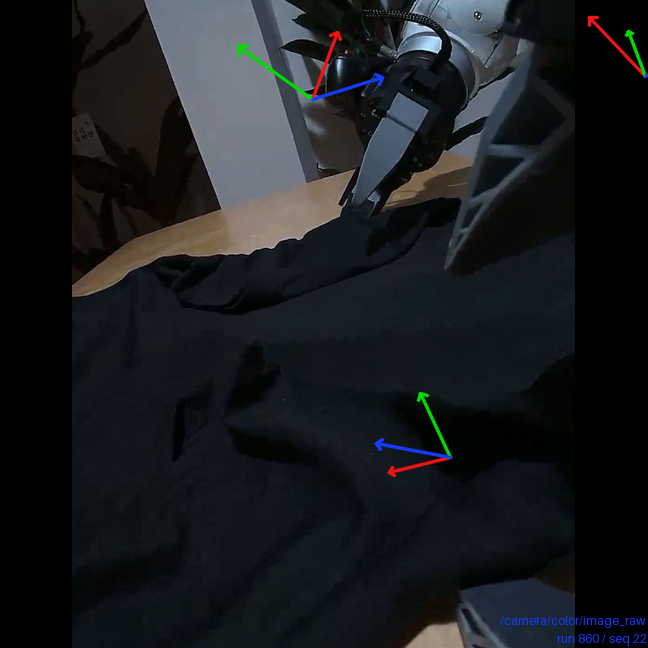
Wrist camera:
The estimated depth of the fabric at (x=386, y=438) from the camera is 0.151 meters.
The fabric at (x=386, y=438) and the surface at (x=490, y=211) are 0.086 meters apart.
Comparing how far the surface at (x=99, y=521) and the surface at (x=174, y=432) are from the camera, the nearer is the surface at (x=99, y=521).
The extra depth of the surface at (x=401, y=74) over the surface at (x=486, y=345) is 0.185 meters.
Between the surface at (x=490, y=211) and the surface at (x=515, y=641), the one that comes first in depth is the surface at (x=515, y=641).
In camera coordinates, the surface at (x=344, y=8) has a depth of 1.271 meters.
